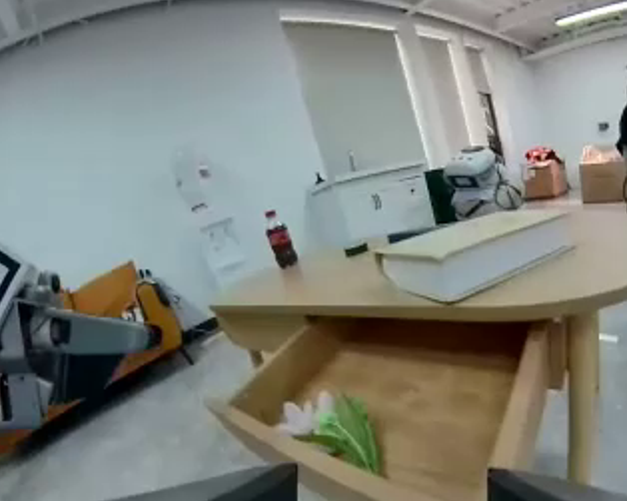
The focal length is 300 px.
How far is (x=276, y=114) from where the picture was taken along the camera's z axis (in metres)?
2.722

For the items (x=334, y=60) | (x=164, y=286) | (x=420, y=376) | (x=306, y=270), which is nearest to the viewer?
(x=420, y=376)

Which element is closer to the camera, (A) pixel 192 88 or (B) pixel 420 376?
(B) pixel 420 376

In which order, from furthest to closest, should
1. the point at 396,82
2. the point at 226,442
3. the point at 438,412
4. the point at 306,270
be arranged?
the point at 396,82, the point at 226,442, the point at 306,270, the point at 438,412

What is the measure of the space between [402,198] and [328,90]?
4.509 feet

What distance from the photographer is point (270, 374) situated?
0.407 meters

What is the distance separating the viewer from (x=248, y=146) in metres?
2.619

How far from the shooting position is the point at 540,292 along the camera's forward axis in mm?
218

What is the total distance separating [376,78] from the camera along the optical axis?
10.857 feet

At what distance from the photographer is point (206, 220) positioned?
7.116 ft

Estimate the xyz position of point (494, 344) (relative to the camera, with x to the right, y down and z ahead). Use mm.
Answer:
(226, 112, 320)

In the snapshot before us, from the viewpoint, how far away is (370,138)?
3.220 meters

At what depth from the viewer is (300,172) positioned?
2791 mm

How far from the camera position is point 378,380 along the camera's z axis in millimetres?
366

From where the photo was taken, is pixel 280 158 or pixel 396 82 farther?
pixel 396 82

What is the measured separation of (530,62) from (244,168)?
5.067 m

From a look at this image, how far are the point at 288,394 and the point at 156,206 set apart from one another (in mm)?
2285

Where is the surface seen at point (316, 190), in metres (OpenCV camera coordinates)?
(0.019, -0.508, 2.647)

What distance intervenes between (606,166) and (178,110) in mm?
4104

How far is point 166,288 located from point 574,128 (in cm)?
597.4

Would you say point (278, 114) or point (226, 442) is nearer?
point (226, 442)

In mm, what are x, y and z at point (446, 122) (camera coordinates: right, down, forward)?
(1671, -1789, 3785)

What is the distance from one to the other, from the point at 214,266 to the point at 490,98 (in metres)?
4.567
